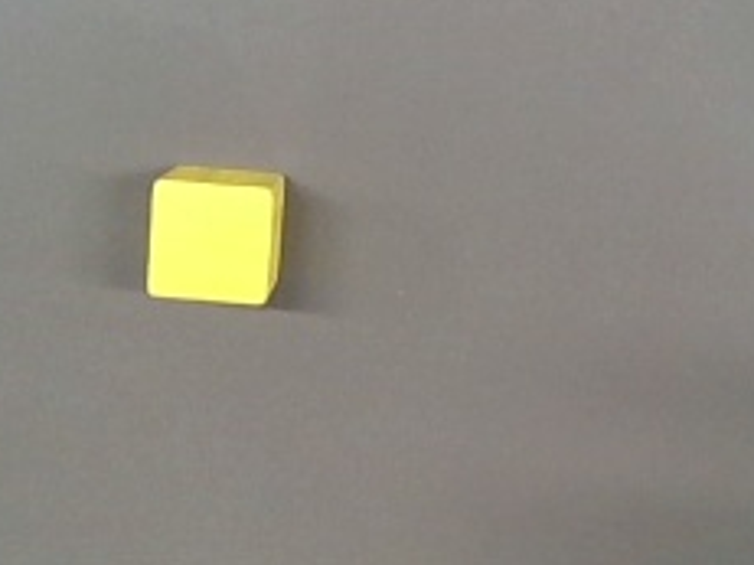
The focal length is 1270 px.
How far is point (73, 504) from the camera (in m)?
0.588
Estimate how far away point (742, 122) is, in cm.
55.9
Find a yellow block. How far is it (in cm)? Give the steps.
Location: (217, 243)
Edges: (147, 232), (281, 240)
Size in pixels = sqrt((281 - 147)^2 + (240 - 232)^2) = 134 px
Physical size: about 5.4 cm
Depth = focal length * physical size / size in pixels = 1270 * 5.4 / 134 = 51.2 cm
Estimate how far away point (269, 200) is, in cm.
51.1
